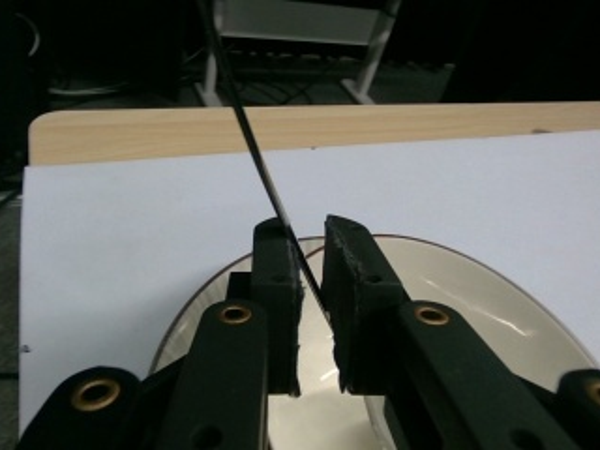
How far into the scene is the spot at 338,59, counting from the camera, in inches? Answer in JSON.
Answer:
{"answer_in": 83.6}
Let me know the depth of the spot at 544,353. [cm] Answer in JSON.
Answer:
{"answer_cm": 14.8}
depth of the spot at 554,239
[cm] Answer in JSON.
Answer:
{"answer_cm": 32.8}
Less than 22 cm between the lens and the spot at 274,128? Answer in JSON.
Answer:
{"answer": false}
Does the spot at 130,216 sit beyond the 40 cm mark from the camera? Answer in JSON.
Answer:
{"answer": false}
